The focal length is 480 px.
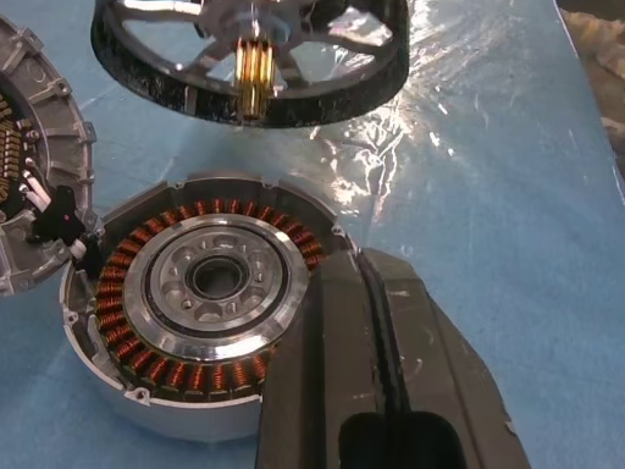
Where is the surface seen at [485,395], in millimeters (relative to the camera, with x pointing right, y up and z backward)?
(23, -21, -65)

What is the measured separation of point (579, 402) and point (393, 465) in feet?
0.415

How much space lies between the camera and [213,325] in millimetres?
146

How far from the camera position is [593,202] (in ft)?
0.766

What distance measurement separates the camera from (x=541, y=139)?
26.7 cm

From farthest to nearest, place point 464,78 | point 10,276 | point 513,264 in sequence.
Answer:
point 464,78, point 513,264, point 10,276

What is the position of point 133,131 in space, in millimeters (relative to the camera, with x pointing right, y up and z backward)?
(-95, 55, -251)

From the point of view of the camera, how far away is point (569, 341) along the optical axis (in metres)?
0.178

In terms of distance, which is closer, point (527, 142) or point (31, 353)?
point (31, 353)

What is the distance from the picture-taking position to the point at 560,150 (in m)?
0.261

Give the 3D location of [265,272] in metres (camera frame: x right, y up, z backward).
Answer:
(-0.015, -0.013, -0.159)

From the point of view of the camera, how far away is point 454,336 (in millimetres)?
72

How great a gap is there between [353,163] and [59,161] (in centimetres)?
13.7

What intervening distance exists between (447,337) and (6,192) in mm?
135

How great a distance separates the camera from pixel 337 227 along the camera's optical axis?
171 mm

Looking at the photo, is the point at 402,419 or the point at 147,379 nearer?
the point at 402,419

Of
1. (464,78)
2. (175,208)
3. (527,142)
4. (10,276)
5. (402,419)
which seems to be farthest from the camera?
(464,78)

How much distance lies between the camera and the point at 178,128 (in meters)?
0.254

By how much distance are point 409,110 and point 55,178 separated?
19.7cm

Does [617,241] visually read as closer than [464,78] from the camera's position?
Yes

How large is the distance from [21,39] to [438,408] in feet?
0.545

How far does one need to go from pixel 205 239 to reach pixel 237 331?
0.122ft

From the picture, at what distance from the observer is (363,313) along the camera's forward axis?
0.075 m
